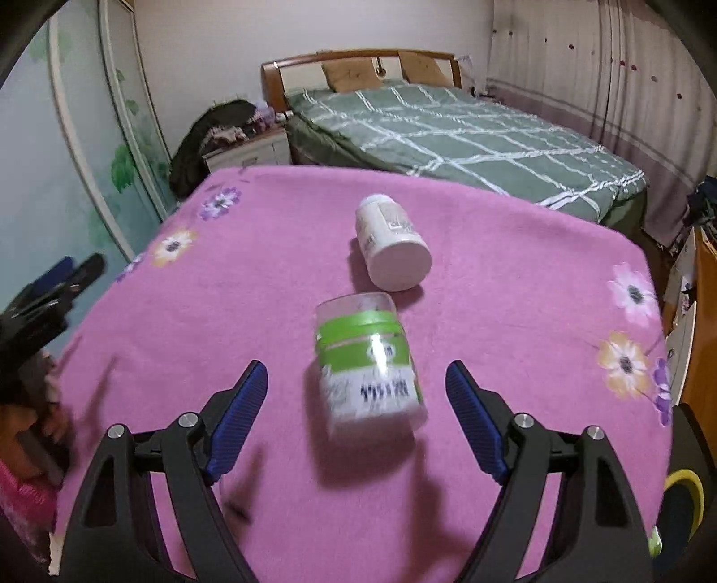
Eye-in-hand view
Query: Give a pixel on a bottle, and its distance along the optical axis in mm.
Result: (392, 245), 186 mm
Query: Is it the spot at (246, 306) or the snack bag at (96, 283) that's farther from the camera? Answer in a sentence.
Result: I can't see the snack bag here.
